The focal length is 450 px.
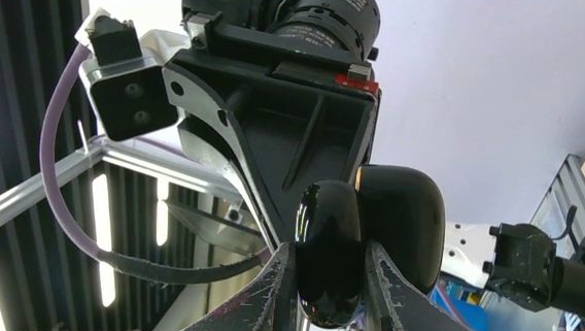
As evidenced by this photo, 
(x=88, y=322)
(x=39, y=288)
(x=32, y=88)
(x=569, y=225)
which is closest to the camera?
(x=569, y=225)

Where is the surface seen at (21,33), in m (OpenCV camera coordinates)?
(-1.249, -0.608, 2.253)

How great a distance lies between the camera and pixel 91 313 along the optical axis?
340.4 centimetres

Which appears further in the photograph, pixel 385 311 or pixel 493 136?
pixel 493 136

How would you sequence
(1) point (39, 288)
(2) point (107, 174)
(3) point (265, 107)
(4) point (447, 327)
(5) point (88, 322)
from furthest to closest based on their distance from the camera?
(5) point (88, 322) > (2) point (107, 174) > (1) point (39, 288) > (3) point (265, 107) > (4) point (447, 327)

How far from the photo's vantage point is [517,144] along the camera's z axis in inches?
29.45

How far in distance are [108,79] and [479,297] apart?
0.930 m

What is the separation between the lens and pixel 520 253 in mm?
480

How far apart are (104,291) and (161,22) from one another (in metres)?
3.133

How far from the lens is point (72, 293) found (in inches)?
123.80

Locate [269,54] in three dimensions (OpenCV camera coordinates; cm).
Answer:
(-1.0, -5.3, 21.8)

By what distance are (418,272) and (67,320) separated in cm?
358.6

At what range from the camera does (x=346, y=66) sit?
207 millimetres

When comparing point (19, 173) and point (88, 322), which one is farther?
point (88, 322)

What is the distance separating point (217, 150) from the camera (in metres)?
0.230

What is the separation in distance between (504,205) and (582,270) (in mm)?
333

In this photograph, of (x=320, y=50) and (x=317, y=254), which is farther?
(x=320, y=50)

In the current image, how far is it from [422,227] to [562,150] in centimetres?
72.4

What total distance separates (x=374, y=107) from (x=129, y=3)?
0.784 meters

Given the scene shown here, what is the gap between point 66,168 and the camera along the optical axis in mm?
947

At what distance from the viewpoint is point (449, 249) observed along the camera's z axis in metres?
0.502

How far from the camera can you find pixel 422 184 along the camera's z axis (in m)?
0.146

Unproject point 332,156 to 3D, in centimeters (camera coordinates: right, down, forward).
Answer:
(1.8, -0.4, 19.5)
